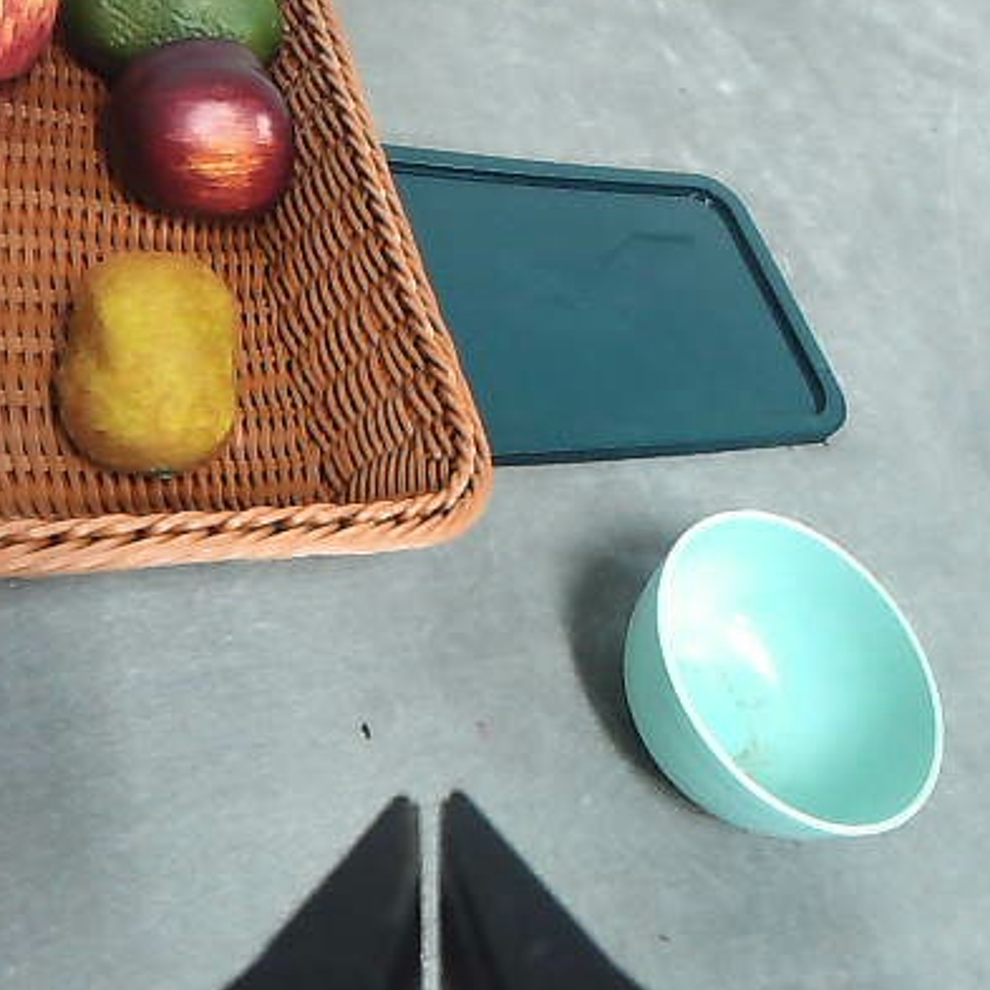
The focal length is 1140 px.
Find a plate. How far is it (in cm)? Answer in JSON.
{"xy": [615, 301], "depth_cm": 53.7}
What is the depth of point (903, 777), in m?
0.403
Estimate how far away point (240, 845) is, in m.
0.340
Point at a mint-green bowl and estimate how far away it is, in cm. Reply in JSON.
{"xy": [784, 673], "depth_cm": 45.8}
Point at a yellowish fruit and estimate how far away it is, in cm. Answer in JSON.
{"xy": [149, 364], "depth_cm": 33.6}
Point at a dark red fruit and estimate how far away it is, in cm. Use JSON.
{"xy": [205, 132], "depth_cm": 39.0}
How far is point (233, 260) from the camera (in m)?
0.433
